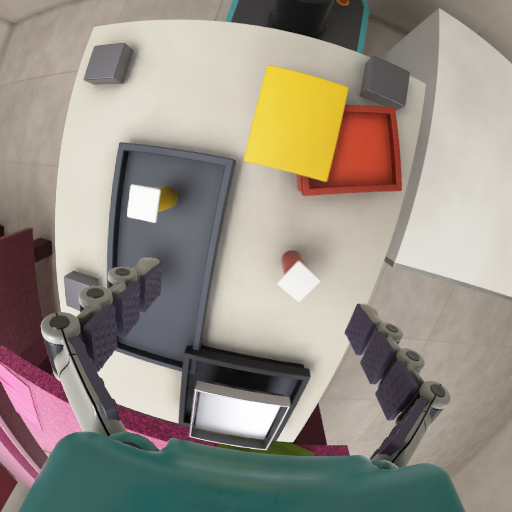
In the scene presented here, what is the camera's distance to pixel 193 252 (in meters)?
0.323

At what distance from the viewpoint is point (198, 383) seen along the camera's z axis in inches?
12.72

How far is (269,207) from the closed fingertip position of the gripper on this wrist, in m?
0.185

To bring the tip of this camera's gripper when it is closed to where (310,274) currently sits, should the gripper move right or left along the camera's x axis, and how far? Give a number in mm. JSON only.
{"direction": "right", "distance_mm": 54}

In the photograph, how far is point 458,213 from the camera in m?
0.466

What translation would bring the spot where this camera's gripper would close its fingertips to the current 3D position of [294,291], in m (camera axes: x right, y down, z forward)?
(0.038, 0.011, 0.119)

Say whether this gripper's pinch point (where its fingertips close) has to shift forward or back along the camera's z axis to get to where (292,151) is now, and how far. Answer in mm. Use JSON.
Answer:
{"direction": "forward", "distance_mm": 82}

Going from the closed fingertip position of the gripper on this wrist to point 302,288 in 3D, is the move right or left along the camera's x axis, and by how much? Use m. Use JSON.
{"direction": "right", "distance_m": 0.047}

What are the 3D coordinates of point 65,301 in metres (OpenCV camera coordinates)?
(-0.336, 0.080, 0.364)

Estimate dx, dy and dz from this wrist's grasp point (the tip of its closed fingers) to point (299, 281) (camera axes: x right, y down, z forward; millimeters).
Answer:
(43, 1, 115)

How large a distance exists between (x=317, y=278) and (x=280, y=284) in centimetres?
3.9

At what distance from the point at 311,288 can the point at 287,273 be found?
31 mm

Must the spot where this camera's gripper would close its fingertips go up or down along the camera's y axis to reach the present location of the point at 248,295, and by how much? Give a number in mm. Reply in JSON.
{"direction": "down", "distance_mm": 28}

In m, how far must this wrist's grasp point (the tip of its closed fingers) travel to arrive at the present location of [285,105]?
0.184

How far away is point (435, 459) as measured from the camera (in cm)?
177.4

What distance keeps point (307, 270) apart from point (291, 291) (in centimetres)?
2.8

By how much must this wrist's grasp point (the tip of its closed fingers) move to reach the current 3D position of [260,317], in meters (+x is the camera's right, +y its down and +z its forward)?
(0.005, 0.061, 0.210)

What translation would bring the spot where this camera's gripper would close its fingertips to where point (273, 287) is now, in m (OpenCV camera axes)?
(0.022, 0.016, 0.196)

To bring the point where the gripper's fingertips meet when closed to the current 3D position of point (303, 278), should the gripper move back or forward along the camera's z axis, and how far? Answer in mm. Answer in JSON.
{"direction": "forward", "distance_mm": 114}

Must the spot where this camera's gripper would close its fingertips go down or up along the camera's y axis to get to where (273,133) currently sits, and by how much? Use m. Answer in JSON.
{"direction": "up", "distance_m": 0.142}
